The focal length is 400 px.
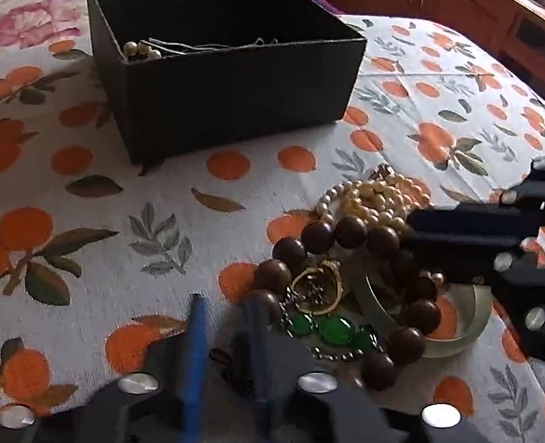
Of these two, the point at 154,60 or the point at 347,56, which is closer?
the point at 154,60

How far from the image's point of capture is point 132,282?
0.146m

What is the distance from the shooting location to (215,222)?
172 millimetres

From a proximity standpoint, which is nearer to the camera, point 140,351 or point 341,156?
point 140,351

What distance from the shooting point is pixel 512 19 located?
3.330ft

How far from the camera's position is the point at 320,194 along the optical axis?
0.195 metres

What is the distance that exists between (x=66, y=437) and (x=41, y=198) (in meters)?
0.130

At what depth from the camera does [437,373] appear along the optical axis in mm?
144

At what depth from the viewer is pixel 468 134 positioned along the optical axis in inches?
10.30

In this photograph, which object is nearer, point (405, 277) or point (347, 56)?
point (405, 277)

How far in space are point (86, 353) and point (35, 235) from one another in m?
0.060

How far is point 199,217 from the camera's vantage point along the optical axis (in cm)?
17.2

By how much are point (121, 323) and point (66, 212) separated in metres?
0.061

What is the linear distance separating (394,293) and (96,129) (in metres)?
0.170

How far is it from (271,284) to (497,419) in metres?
0.115

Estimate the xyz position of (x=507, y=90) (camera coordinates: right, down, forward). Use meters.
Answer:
(0.242, -0.127, 0.338)

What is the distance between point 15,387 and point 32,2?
121.3 cm

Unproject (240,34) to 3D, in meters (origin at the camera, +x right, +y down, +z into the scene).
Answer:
(-0.021, -0.140, 0.277)

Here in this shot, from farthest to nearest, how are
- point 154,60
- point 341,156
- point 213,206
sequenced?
point 341,156 → point 213,206 → point 154,60

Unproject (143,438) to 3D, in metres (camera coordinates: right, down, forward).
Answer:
(-0.024, 0.042, 0.066)

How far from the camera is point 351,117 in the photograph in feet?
0.798

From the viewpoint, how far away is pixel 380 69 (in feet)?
0.975

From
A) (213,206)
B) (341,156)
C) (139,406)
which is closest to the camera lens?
(139,406)
